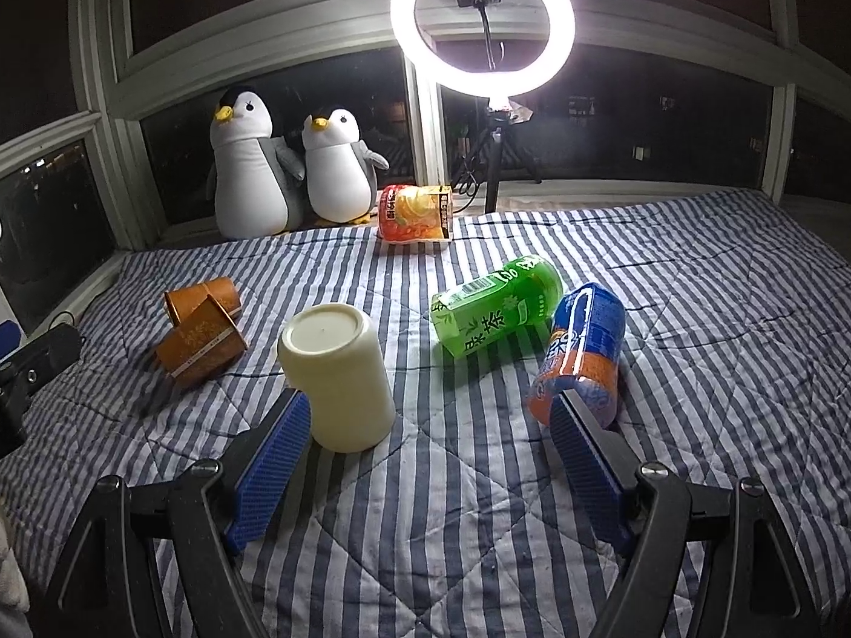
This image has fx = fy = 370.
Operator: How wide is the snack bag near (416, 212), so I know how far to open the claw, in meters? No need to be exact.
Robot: It's about 0.10 m across.
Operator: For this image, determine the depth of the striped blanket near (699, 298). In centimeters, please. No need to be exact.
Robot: Depth: 37 cm.
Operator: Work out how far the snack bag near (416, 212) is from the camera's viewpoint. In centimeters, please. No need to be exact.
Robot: Its depth is about 49 cm.
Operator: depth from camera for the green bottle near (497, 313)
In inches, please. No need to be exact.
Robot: The depth is 13 in.
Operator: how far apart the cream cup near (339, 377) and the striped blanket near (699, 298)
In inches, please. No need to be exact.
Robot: My estimate is 16 in.
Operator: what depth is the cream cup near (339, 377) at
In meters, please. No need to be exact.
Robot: It's 0.23 m away.
